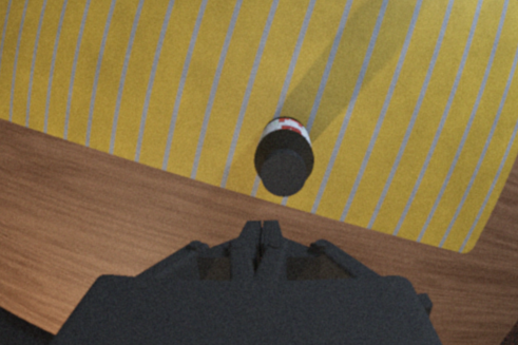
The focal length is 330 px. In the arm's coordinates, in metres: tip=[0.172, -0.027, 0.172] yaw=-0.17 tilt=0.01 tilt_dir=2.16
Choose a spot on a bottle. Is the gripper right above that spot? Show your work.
Bottle: at (284, 158)
Spot straight below the gripper: (271, 169)
Error right in the picture ≈ 0.009 m
Error up in the picture ≈ 0.007 m
Picture right, in the arm's axes = (cos(yaw), sin(yaw)) = (cos(-0.17), sin(-0.17)) = (0.986, -0.169)
Picture up, in the arm's axes = (-sin(yaw), cos(yaw)) = (0.169, 0.986)
Move = error right × picture right + error up × picture up = 0.009 × (0.986, -0.169) + 0.007 × (0.169, 0.986) = (0.010, 0.005) m
New position = tip + move = (0.172, -0.027) + (0.010, 0.005) = (0.182, -0.022) m
Length of the move = √(0.010² + 0.005²) = 0.011 m
Lined up (within 0.02 m)? 0.011 < 0.02, so yes
